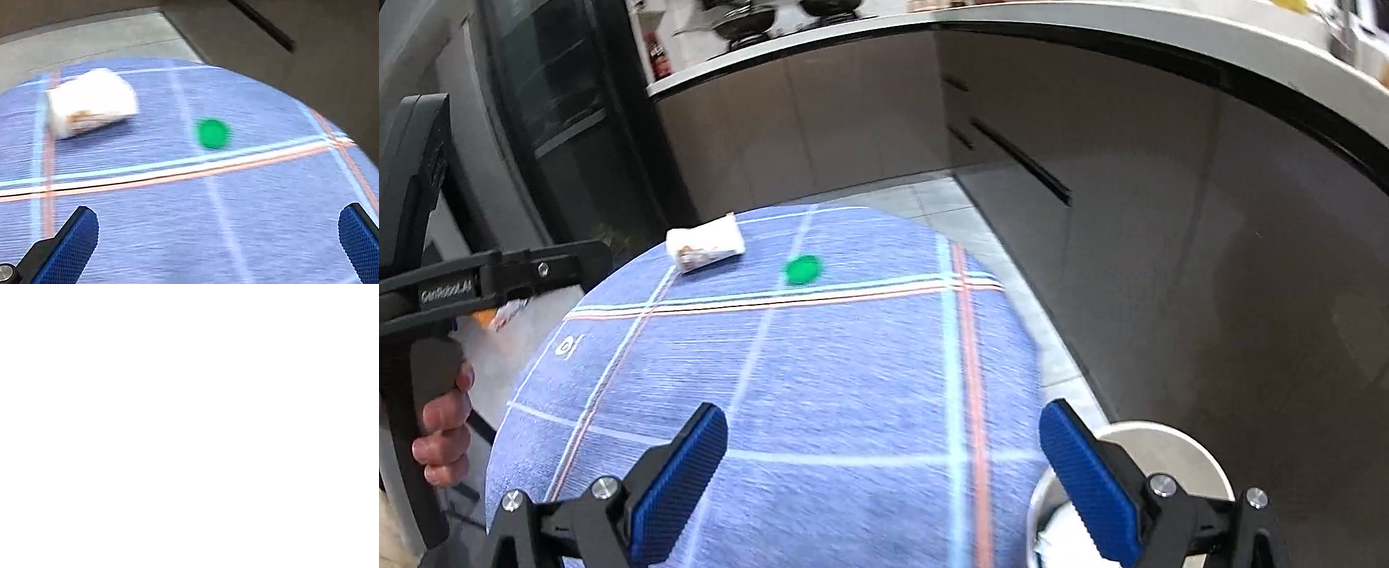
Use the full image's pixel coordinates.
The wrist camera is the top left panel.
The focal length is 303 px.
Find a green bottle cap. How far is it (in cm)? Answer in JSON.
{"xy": [212, 133], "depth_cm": 32.8}
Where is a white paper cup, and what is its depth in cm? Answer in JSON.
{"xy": [91, 102], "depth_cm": 27.7}
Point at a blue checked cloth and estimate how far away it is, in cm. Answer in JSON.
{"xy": [179, 264], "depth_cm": 22.7}
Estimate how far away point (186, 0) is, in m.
1.376
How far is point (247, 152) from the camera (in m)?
0.322
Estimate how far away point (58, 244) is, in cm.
8.0
